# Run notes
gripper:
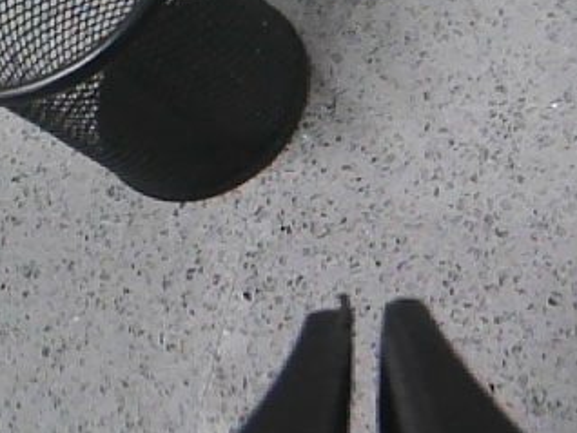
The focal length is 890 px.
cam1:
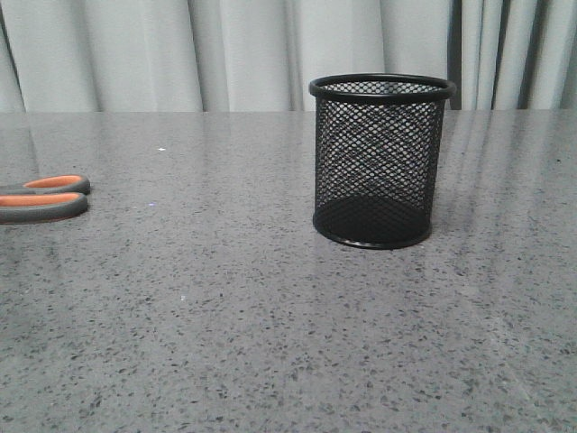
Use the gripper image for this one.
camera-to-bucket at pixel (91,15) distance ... 0.316 m
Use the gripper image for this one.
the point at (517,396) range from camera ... 0.252 m
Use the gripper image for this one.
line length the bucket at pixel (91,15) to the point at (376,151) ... 0.113 m
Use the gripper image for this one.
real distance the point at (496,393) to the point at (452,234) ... 0.049 m
